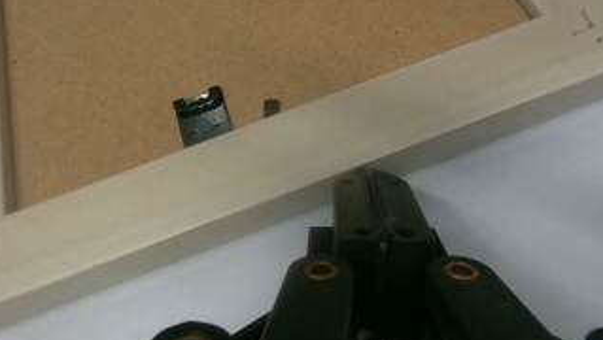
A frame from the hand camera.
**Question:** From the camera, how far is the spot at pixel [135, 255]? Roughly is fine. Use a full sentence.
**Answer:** The spot at pixel [135, 255] lies at roughly 0.12 meters from the camera.

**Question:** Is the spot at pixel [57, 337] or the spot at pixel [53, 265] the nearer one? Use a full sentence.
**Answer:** Of the spot at pixel [57, 337] and the spot at pixel [53, 265], nearest the camera position is the spot at pixel [53, 265].

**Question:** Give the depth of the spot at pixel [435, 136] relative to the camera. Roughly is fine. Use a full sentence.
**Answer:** Looking through the camera, the spot at pixel [435, 136] is about 0.12 meters away.

